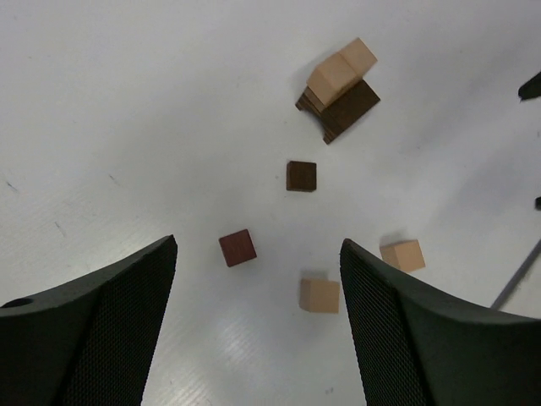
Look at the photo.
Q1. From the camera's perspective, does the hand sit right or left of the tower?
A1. Left.

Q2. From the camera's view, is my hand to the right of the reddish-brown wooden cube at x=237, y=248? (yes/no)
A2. Yes.

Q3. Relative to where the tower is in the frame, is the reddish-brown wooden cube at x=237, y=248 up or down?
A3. Down.

